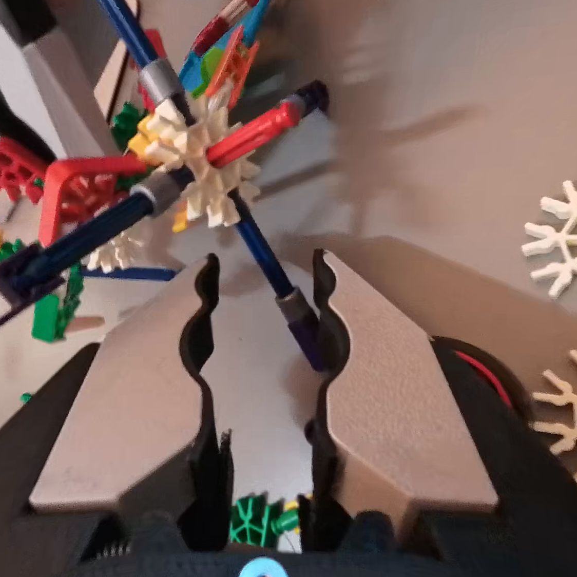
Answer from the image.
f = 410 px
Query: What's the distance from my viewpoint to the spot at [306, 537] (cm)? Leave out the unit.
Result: 13.8
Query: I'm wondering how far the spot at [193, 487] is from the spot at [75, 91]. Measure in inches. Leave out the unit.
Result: 4.7
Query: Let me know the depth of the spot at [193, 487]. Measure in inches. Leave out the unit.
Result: 2.8
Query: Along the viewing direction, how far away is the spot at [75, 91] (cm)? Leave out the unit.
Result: 12.4
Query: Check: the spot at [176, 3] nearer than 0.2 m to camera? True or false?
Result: false
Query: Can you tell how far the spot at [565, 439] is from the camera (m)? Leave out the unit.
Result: 0.105
